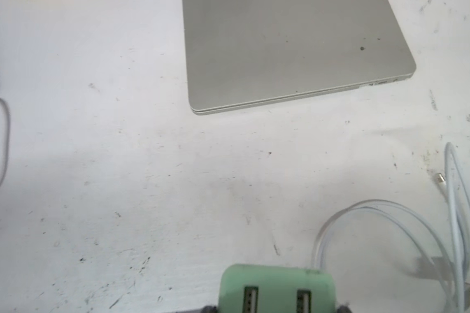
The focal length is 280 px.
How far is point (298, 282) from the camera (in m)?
0.095
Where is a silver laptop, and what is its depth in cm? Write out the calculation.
Position in the image: (300, 35)
Opposite edges: (183, 16), (388, 3)
Apparent span = sqrt((388 - 183)^2 + (16 - 3)^2) = 205 px
Actual span: about 21.8 cm
Distance from the camera = focal length * actual span / apparent span = 280 * 21.8 / 205 = 29.8 cm
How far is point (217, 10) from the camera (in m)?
0.296
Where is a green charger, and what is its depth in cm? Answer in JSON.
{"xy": [275, 311], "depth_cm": 9.2}
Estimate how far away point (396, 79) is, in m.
0.266
